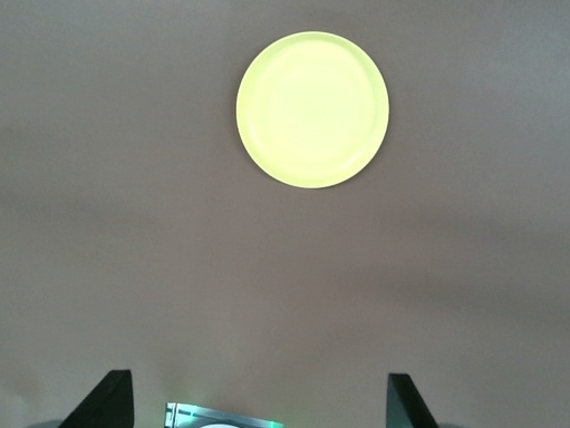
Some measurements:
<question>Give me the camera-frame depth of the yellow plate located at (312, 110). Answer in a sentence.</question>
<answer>The depth of the yellow plate located at (312, 110) is 540 mm.</answer>
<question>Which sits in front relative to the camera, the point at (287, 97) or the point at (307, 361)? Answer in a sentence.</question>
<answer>Of the point at (287, 97) and the point at (307, 361), the one in front from the camera's view is the point at (287, 97).</answer>
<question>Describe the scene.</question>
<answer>A round, pale yellow-green plate lies on a plain grey-brown surface. Two dark gripper fingers show at the bottom corners, with a shiny, partly visible object between them at the bottom edge.</answer>
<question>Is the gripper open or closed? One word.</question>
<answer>Open</answer>
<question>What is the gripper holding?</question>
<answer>Nothing visible</answer>
